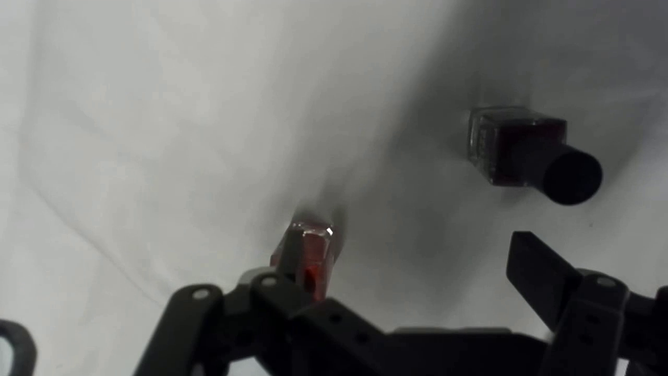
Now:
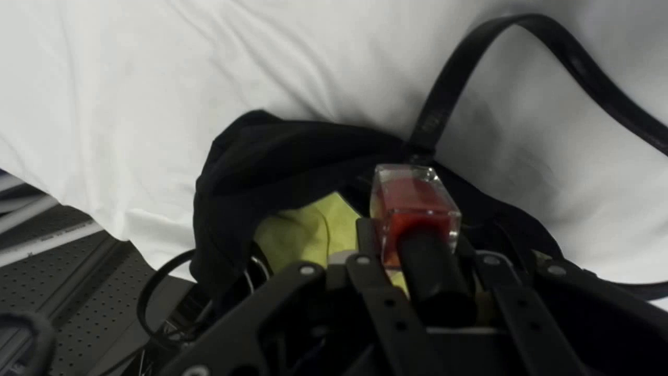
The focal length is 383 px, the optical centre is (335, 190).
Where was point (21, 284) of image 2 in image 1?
out of view
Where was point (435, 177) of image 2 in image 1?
moved
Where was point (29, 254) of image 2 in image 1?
out of view
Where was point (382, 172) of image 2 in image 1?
moved
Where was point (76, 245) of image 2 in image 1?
out of view
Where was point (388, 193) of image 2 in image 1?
moved
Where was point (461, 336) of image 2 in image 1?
on the gripper
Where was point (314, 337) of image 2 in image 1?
on the gripper
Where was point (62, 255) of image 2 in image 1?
out of view
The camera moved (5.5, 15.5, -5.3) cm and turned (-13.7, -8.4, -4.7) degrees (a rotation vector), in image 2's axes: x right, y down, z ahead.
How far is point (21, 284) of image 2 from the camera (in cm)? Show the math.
Same point in image 1: out of view, so can't triangulate
Depth by eye ≈ 85.8 cm
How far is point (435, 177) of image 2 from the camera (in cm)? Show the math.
Same point in image 1: it moved, so can't triangulate
Depth by eye ≈ 17.1 cm
